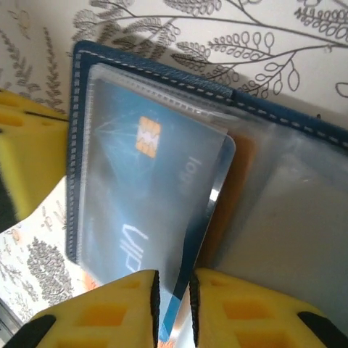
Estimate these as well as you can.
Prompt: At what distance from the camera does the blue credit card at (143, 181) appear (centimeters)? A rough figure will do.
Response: 9 cm

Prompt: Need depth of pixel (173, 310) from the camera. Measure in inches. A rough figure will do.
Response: 4 in

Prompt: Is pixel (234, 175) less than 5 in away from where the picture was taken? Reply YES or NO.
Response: YES

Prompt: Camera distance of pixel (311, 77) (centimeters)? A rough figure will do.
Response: 7 cm

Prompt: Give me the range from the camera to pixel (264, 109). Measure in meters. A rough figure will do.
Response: 0.07 m

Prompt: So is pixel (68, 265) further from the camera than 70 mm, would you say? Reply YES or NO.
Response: YES

